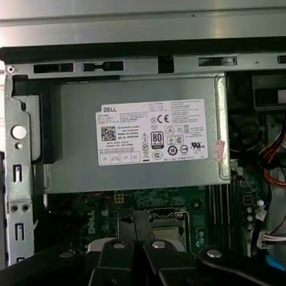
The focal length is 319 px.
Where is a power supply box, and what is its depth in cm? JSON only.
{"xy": [138, 134], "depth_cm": 22.3}
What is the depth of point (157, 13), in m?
0.387
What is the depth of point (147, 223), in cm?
14.0
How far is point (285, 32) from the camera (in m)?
0.389
